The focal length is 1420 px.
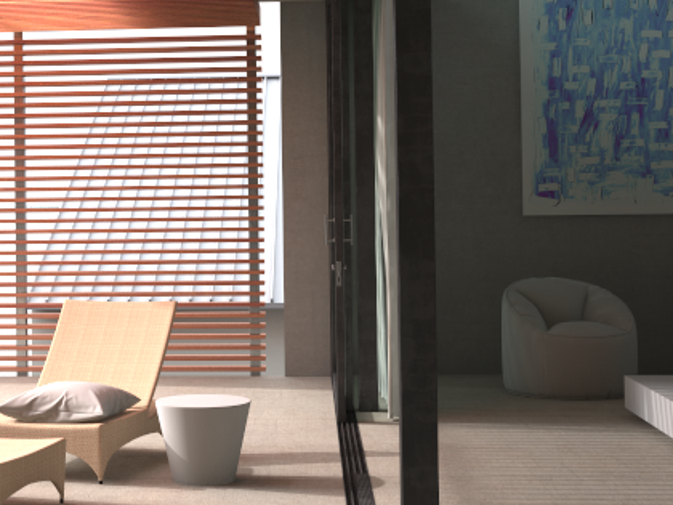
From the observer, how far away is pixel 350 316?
30.4 ft

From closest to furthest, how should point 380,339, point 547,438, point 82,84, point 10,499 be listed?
point 10,499
point 547,438
point 380,339
point 82,84

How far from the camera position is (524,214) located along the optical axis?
11.2 meters

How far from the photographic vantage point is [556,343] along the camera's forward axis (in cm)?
984

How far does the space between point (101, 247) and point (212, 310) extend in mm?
1629

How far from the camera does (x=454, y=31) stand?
11212mm

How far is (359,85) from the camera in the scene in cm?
919

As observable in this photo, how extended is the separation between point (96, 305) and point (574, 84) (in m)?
4.79

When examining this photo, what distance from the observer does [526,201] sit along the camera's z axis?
11242 mm

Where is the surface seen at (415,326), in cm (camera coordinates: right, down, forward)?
(26, 25, 486)

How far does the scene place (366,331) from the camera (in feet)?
30.3

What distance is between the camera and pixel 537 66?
1121 cm

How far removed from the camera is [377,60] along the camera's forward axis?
10.1 meters

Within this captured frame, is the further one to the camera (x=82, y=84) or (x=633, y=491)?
(x=82, y=84)

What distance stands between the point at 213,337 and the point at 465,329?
1.98 metres

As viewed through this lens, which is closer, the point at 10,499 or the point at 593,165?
the point at 10,499

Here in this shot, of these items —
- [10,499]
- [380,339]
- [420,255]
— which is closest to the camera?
[420,255]

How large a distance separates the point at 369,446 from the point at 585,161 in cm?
412

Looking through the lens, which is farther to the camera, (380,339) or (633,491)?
(380,339)

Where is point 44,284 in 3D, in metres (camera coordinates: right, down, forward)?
(-2.35, 0.26, 11.28)

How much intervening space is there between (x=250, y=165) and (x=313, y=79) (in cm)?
85

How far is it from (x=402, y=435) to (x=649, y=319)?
6804 mm

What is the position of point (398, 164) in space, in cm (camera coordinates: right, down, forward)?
(21, -30, 484)
